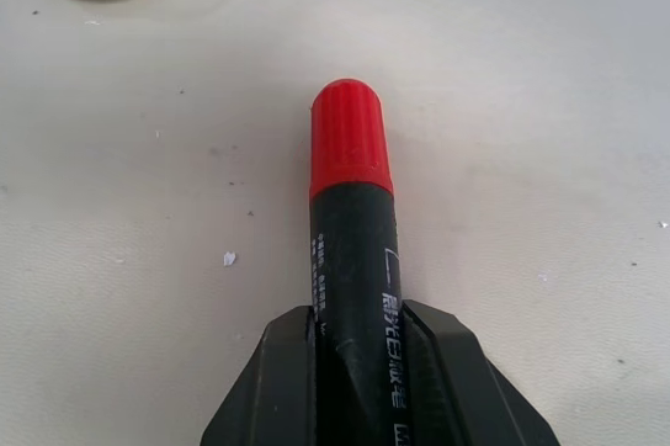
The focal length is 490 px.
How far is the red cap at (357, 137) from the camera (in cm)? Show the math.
Real span ≈ 1.5 cm
Opposite edges: (312, 139), (383, 136)
Apparent span = √((383 − 312)² + (139 − 136)²) = 71 px
Depth = focal length × real span / apparent span = 490 × 1.5 / 71 = 10.4 cm
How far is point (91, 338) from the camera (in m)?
0.100
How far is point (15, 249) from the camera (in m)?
0.107
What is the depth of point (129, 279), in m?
0.105
